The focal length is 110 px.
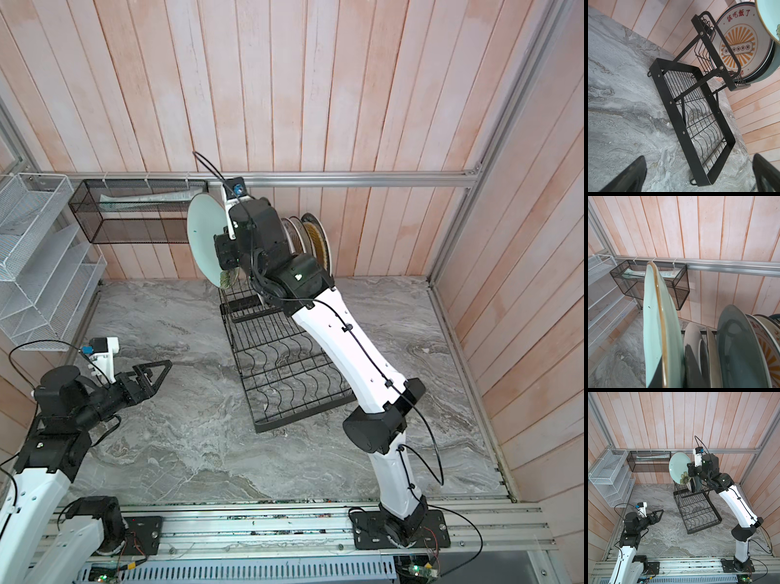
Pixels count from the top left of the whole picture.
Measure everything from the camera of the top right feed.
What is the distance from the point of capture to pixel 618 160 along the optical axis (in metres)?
0.253

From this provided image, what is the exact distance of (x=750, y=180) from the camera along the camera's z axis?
0.540 m

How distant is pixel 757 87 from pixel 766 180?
883mm

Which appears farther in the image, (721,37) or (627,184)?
(721,37)

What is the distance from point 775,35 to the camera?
0.639ft

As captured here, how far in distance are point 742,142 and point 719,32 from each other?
70.9cm

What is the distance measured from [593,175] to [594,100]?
0.148 meters

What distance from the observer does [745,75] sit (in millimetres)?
299

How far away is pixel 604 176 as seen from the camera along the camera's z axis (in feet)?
0.752

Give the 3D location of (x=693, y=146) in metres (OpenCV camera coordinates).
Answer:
(0.028, 0.136, 0.304)

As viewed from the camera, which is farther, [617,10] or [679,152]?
[617,10]

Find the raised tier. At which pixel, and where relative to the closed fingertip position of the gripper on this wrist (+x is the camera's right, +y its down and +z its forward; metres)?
(711,49), offset (0.055, -0.156, 0.161)

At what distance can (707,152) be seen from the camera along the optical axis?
422 millimetres

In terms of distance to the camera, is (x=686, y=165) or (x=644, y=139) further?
(x=686, y=165)

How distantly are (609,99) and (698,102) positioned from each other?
36.4 cm

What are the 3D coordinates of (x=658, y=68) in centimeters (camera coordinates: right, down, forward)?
(-7.8, -8.4, 37.2)

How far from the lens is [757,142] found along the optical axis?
2.324 ft

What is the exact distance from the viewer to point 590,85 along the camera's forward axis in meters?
0.292
